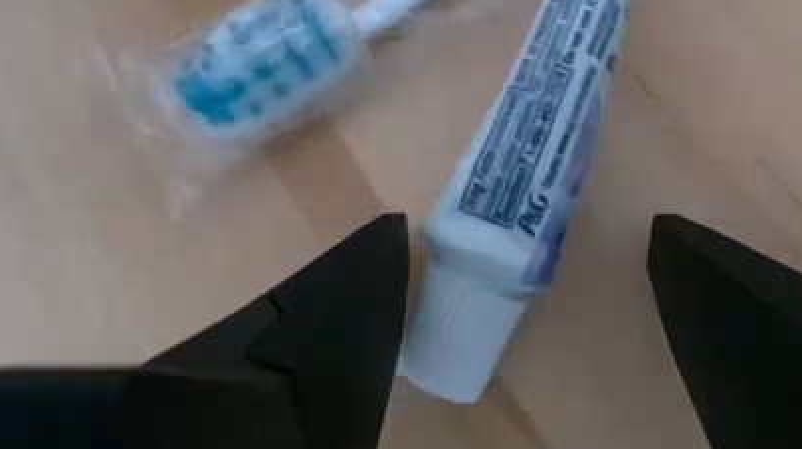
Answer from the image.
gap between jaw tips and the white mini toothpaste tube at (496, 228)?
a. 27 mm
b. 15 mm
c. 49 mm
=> b
